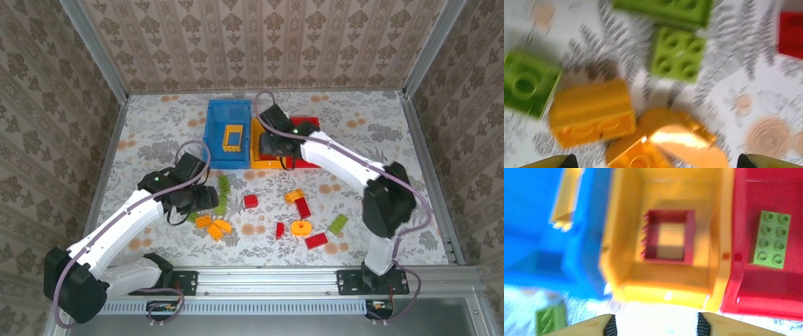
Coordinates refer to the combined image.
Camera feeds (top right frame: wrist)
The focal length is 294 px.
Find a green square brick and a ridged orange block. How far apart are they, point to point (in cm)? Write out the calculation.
Green square brick: pixel (677, 54), depth ≈ 18.3 cm
Ridged orange block: pixel (591, 113), depth ≈ 16.4 cm
Offset across the image ≈ 6.0 cm
Depth offset = 18.3 − 16.4 = 1.9 cm
Total distance = √(offset across the image² + depth offset²) = √(6.0² + 1.9²) = 6.3 cm
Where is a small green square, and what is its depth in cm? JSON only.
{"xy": [524, 83], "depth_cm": 16.6}
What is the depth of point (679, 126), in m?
0.18
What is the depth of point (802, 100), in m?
0.23
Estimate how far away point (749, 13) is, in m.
0.21
